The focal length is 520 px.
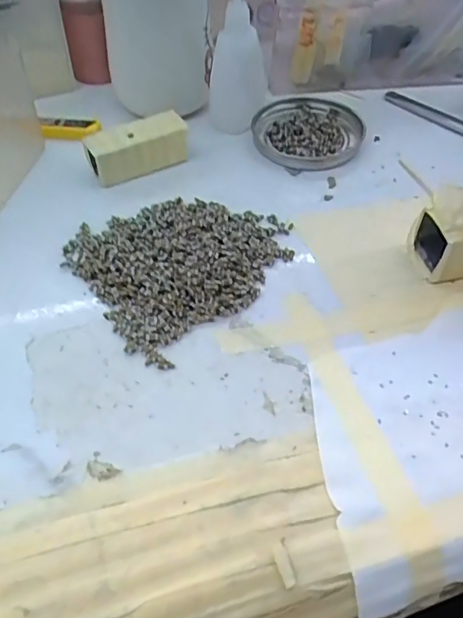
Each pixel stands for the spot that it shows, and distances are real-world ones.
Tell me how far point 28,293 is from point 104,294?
4.2 centimetres

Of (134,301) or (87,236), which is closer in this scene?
(134,301)

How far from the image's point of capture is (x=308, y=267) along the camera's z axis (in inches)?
11.67

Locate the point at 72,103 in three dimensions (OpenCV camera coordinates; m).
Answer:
(-0.128, -0.165, 0.420)

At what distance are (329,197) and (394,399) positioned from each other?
0.15 m

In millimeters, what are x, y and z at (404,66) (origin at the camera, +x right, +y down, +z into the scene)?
(140, -196, 423)

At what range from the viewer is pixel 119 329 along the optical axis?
0.882 feet

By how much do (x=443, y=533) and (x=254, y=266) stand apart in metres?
0.16

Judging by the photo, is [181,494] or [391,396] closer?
[181,494]

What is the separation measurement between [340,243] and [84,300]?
0.501 ft

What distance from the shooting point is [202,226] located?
1.026ft

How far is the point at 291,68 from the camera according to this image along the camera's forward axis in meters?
0.41

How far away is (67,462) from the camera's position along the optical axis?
8.92 inches

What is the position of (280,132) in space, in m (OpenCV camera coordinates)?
(0.035, -0.127, 0.378)

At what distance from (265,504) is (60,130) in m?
0.30

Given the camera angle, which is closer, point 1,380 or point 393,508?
point 393,508

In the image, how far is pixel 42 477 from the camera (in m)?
0.22

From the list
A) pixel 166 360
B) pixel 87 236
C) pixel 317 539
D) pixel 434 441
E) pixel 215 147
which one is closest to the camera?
pixel 317 539

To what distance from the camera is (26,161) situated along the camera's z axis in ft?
1.16

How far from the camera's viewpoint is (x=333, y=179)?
35.0 centimetres

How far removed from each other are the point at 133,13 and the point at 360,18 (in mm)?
163

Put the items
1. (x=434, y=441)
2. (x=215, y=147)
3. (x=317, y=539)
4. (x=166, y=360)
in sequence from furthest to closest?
1. (x=215, y=147)
2. (x=166, y=360)
3. (x=434, y=441)
4. (x=317, y=539)

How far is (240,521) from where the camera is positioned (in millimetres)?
203
